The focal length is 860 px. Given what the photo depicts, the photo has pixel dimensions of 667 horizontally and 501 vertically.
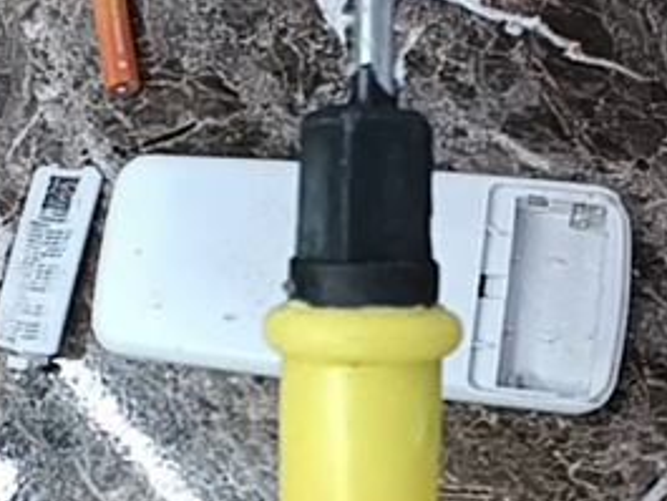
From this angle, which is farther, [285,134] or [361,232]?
[285,134]

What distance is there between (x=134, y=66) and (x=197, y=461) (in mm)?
115

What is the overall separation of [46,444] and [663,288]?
6.80 inches

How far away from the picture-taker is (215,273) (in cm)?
21.2

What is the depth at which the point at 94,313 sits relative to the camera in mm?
219

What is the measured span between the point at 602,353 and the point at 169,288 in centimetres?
10.6

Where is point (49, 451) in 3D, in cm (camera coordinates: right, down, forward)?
(-8.1, 5.6, 23.2)

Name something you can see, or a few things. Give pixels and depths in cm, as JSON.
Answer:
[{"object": "orange battery", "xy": [114, 26], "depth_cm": 24.5}, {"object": "labelled cover", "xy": [46, 258], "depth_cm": 23.9}]

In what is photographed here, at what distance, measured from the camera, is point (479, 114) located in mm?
223

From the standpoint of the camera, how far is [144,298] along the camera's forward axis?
21.5 cm

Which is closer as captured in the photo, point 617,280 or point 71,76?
point 617,280

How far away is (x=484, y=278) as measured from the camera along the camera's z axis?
20.0 cm

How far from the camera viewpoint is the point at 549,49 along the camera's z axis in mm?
222

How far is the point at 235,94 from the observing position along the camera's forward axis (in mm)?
241

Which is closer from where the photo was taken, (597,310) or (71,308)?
(597,310)

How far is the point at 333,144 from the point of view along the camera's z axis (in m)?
0.076

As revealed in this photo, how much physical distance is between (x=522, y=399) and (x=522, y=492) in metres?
0.027

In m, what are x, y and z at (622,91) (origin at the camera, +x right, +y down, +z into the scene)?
(0.075, -0.042, 0.215)
